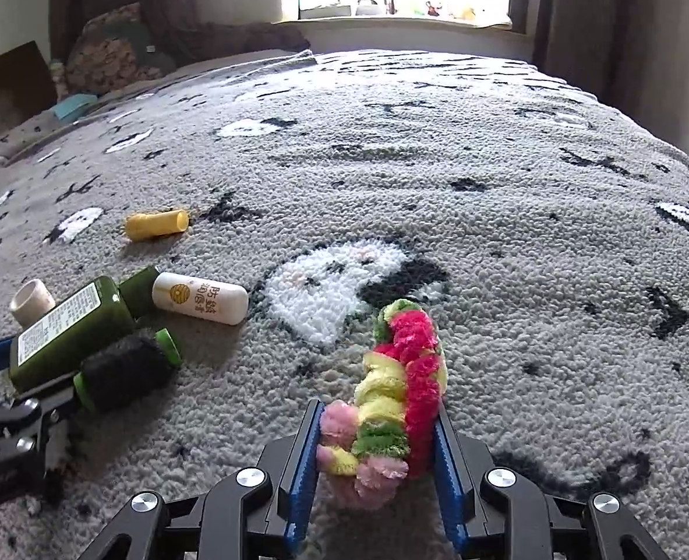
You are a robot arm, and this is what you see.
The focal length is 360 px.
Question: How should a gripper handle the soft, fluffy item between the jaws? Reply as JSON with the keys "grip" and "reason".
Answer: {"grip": "gentle", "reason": "it is soft and squashes easily"}

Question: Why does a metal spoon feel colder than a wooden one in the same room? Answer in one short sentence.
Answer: Metal conducts heat away from your hand faster than wood does.

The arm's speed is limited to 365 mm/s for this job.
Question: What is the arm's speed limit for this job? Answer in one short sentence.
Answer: The arm's speed limit is 365 mm/s.

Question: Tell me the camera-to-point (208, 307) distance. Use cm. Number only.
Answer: 16.7

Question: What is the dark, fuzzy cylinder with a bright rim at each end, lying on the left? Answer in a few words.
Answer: A spool of black thread

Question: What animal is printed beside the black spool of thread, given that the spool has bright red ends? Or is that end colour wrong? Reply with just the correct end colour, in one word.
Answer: Green

